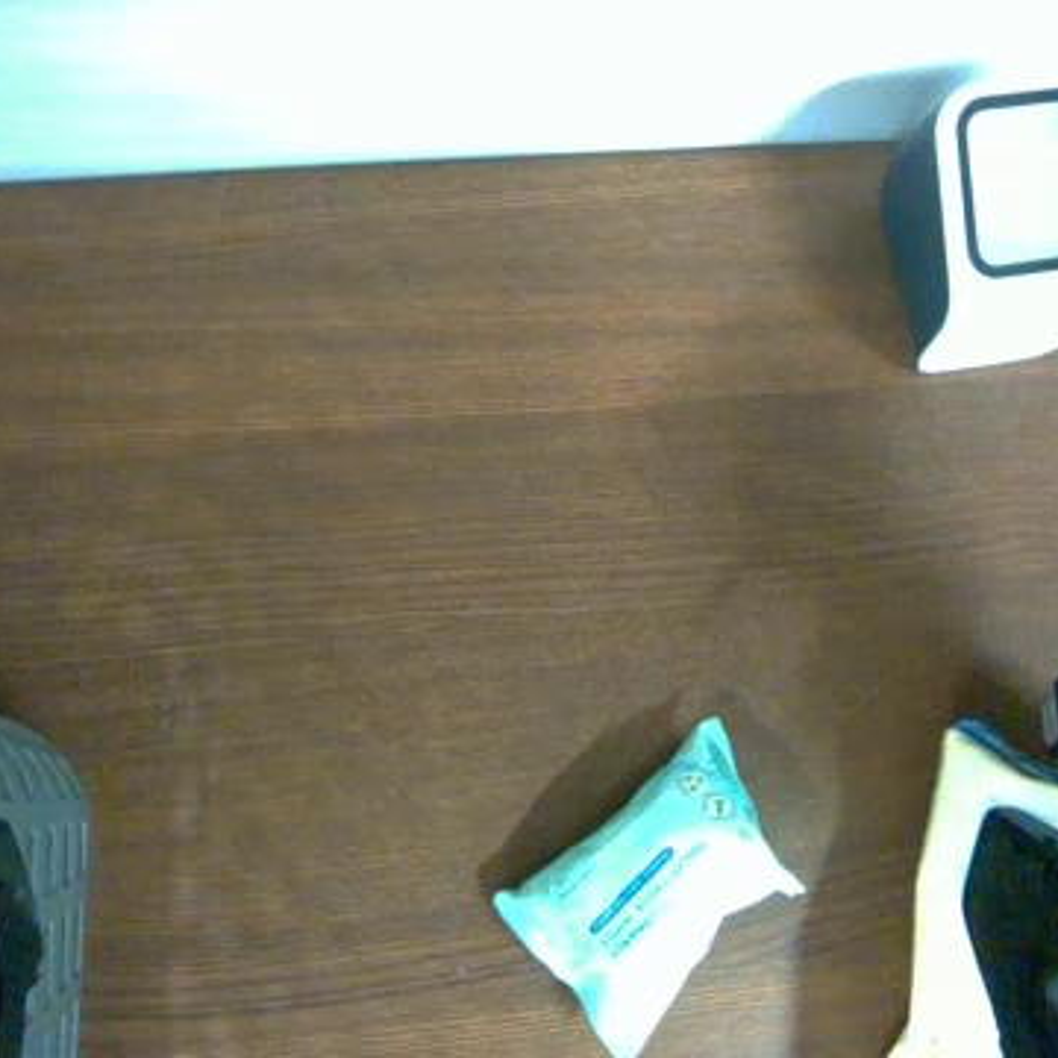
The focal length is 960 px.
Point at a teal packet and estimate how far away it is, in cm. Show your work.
Location: (615, 915)
Opposite edges: (563, 977), (757, 815)
Apparent size = sqrt((757 - 563)^2 + (977 - 815)^2) = 253 px
True size: about 11.0 cm
Distance = focal length * true size / apparent size = 960 * 11.0 / 253 = 41.7 cm
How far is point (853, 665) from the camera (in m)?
0.476
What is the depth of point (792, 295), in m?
0.518
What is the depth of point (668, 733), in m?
0.462
